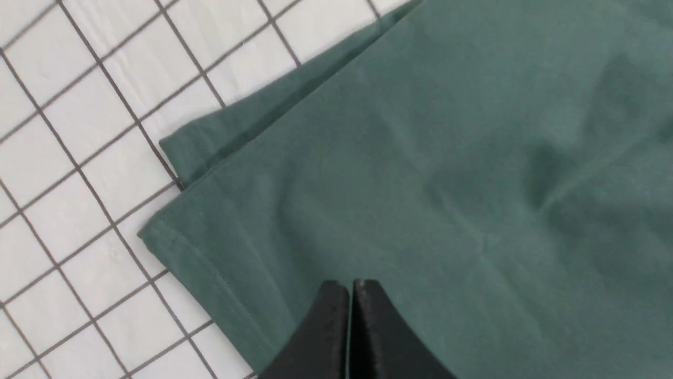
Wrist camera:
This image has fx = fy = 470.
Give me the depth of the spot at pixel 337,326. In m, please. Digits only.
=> 0.091
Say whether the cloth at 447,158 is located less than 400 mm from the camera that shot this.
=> Yep
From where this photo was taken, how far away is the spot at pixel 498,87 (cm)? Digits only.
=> 24.1
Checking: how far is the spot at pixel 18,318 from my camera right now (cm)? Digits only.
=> 29.8
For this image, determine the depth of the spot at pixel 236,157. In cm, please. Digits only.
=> 26.7
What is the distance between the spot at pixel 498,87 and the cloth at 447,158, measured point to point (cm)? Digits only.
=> 4.4
